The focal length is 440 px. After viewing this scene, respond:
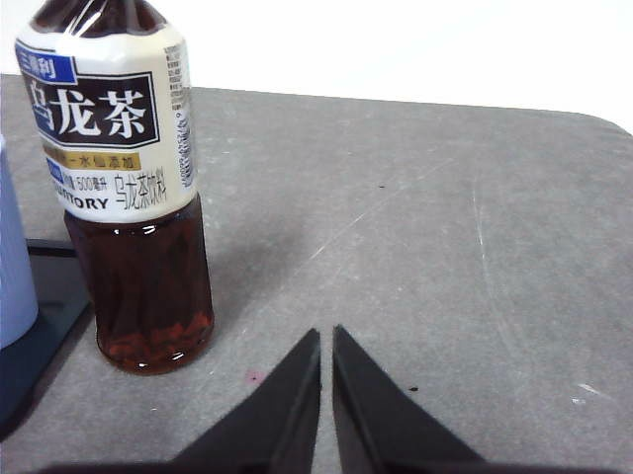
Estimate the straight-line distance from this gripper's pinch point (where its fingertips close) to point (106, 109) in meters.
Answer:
0.12

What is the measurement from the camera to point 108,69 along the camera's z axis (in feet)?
0.52

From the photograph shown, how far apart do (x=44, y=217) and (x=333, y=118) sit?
37.1cm

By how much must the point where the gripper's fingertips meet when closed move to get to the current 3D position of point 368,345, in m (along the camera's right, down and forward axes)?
(0.026, 0.038, 0.151)

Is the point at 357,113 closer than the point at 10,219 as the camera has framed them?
No

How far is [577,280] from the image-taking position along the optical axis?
0.34 m

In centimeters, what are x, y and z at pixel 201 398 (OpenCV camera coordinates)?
(-6.5, 8.6, 23.5)

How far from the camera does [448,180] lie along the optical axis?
469 mm

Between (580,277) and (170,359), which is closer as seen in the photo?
(170,359)

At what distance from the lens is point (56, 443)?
208 millimetres

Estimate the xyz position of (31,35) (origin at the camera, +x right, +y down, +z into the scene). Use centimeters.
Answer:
(-10.4, -7.1, 15.8)

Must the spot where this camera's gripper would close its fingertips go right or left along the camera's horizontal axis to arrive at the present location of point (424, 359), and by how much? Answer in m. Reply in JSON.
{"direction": "right", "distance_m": 0.059}

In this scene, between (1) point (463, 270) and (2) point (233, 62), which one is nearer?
(1) point (463, 270)

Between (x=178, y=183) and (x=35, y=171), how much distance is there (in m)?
0.31

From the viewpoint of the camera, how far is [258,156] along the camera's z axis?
1.587 ft

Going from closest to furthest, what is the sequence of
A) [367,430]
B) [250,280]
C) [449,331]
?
1. [367,430]
2. [449,331]
3. [250,280]

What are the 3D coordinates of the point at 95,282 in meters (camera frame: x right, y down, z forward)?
(-0.110, 0.023, 0.215)

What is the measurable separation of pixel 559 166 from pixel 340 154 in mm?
255

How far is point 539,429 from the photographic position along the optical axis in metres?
0.23

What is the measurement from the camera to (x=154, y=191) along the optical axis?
18.8 cm

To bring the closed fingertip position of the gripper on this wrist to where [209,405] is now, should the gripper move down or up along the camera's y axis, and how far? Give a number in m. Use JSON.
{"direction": "down", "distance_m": 0.059}

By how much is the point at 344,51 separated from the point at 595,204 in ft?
1.27

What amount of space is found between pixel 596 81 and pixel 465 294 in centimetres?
51.5

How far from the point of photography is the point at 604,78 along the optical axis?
645 millimetres

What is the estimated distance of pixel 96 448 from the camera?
20.8 cm

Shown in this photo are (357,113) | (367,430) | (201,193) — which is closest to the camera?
(367,430)

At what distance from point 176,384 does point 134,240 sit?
0.09 m
